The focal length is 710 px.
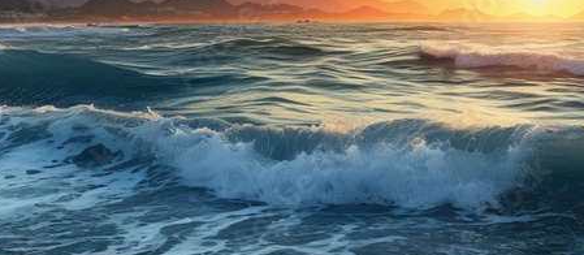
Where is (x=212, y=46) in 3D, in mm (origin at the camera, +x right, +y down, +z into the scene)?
(-5871, -5994, 52334)

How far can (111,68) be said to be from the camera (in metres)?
29.9

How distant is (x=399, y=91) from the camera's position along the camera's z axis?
24.0 meters

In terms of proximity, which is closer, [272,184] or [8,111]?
[272,184]

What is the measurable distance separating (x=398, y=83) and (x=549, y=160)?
1430 cm

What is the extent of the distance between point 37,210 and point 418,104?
505 inches

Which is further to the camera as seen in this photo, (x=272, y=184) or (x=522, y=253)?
(x=272, y=184)

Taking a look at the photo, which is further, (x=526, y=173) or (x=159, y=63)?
(x=159, y=63)

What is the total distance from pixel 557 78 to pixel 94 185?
2142cm

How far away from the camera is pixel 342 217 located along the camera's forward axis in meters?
10.5

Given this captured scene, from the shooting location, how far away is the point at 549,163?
1246cm

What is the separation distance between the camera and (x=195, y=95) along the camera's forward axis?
23.6 metres

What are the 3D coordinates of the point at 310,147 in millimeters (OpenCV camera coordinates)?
(288, 352, 13176)

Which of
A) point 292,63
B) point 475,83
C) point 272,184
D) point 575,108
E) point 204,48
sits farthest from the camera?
point 204,48

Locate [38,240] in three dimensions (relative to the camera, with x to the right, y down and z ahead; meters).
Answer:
(-3.11, 1.40, 8.52)

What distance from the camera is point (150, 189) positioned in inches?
468

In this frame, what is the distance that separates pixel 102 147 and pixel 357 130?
5030 mm

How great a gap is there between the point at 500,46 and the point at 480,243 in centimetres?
4540

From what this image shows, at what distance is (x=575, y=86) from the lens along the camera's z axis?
2627cm

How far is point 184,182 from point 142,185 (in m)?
0.73

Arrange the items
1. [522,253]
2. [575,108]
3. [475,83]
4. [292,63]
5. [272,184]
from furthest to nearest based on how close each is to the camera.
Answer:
1. [292,63]
2. [475,83]
3. [575,108]
4. [272,184]
5. [522,253]

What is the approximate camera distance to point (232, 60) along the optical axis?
127ft

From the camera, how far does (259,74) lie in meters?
29.8
